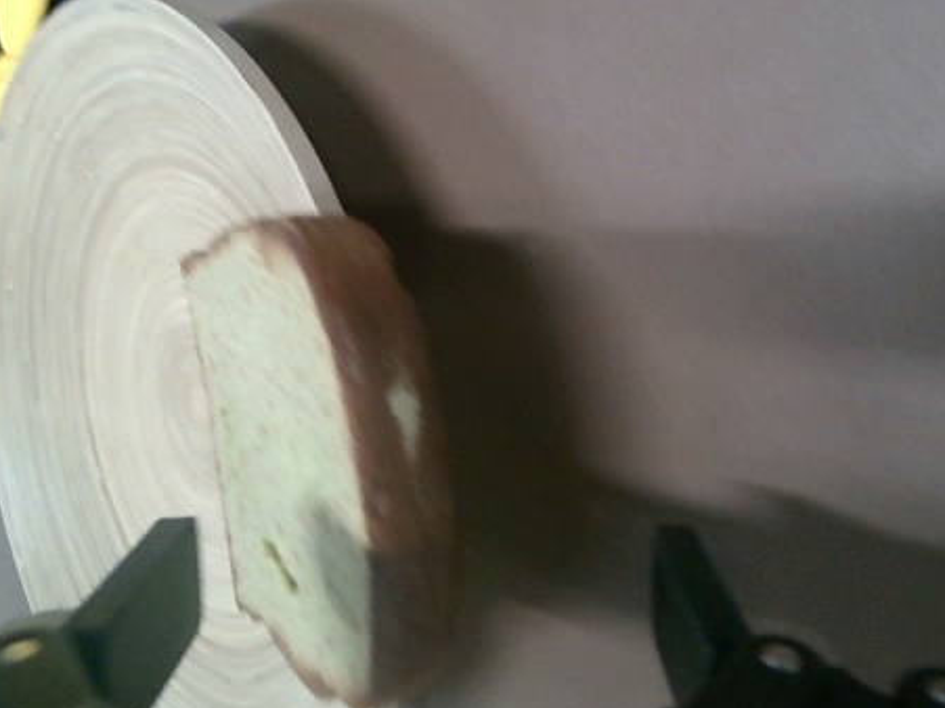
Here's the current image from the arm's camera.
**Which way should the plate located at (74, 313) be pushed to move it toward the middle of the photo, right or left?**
right

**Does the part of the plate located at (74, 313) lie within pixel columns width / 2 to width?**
no

